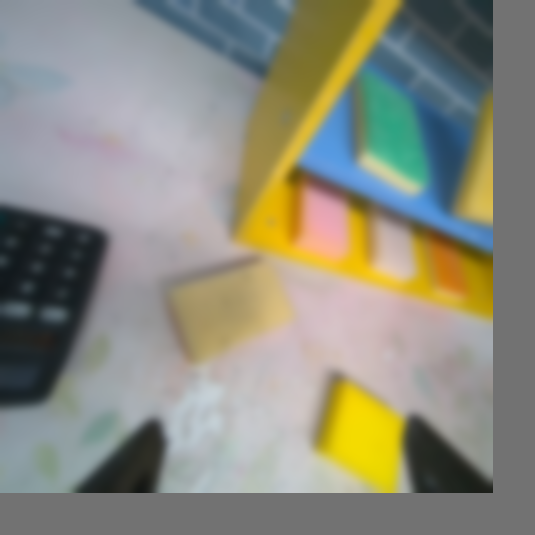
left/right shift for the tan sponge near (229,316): 4.8 centimeters left.
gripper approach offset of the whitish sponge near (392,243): 30.6 centimeters.
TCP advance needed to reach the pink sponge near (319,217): 27.4 centimeters.
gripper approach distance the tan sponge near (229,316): 16.4 centimeters.
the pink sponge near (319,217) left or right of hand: Right.
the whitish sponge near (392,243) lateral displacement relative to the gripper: 16.5 centimeters right.
